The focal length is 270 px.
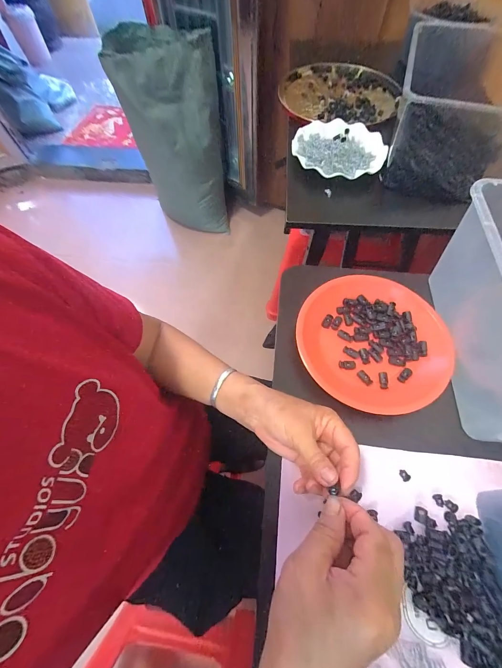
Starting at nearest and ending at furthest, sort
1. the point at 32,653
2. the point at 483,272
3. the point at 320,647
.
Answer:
1. the point at 320,647
2. the point at 32,653
3. the point at 483,272

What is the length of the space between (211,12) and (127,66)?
0.33 m

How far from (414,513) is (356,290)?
0.28m

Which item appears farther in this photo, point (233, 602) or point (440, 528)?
point (233, 602)

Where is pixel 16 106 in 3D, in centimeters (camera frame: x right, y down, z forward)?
(-139.4, -135.7, 160.2)

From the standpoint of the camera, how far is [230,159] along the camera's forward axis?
1.42m

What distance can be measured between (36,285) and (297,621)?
0.29m

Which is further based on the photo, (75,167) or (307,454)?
(75,167)

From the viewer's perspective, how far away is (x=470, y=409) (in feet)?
1.07

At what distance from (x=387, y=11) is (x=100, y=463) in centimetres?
171.6

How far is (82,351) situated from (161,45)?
1281 millimetres

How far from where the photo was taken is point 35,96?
72.16 inches

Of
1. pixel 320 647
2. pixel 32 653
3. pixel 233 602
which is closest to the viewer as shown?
pixel 320 647

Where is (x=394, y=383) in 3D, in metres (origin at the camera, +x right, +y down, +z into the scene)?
(0.186, 0.064, 0.347)

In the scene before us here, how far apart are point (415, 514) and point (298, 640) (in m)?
0.19

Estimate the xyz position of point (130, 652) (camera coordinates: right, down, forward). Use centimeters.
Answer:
(-37.1, 98.0, 82.5)

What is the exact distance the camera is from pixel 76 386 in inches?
8.88

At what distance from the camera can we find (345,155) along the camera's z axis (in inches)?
21.17

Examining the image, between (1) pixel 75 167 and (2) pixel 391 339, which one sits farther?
(1) pixel 75 167

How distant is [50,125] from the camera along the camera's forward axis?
1.87 m

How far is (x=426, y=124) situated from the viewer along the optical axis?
0.42 m

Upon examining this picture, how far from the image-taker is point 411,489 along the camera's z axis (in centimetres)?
29.5

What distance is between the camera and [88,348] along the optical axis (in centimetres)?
24.2
